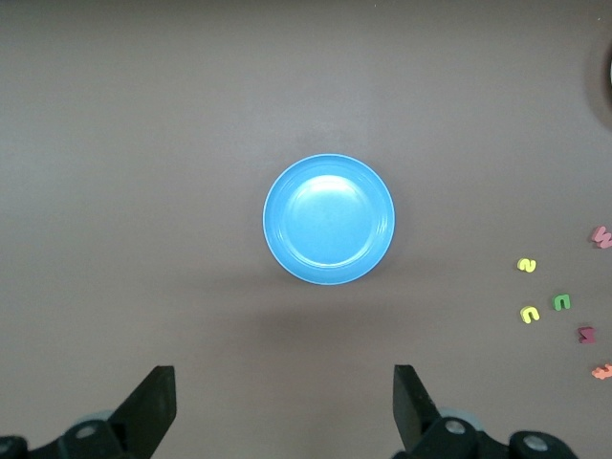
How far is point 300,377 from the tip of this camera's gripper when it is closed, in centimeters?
47.7

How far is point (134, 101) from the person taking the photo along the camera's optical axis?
566 mm

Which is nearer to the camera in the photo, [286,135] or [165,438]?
[286,135]

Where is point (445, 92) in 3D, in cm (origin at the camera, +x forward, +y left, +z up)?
(55.7, -20.6, 21.4)

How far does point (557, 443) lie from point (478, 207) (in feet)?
1.736

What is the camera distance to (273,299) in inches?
23.44

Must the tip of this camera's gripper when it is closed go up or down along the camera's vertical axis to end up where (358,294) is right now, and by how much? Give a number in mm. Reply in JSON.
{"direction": "down", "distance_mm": 34}

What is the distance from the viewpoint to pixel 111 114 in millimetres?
569

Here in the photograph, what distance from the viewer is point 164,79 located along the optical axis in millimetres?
561

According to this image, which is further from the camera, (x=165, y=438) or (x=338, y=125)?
(x=165, y=438)

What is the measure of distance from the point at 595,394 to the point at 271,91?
0.713m

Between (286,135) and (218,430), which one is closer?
(286,135)

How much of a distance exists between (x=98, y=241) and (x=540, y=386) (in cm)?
75.8

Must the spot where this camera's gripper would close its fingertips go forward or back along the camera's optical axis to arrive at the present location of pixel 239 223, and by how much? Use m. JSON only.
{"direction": "forward", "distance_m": 0.419}

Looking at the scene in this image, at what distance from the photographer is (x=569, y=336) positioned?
1.948 feet

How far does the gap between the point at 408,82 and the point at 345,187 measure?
0.603ft

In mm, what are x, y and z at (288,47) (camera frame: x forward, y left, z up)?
(553, 31, 280)

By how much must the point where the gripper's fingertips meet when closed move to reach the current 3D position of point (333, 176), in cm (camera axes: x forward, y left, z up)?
(40.4, -4.7, 15.0)

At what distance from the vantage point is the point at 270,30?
0.551 meters

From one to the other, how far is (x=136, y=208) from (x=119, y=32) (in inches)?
10.54

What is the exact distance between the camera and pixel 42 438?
627 millimetres

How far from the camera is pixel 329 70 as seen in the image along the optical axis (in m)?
0.556

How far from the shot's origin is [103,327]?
60.6 cm

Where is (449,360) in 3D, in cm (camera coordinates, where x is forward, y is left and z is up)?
(60.0, -22.9, -20.6)

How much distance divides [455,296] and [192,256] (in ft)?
1.393
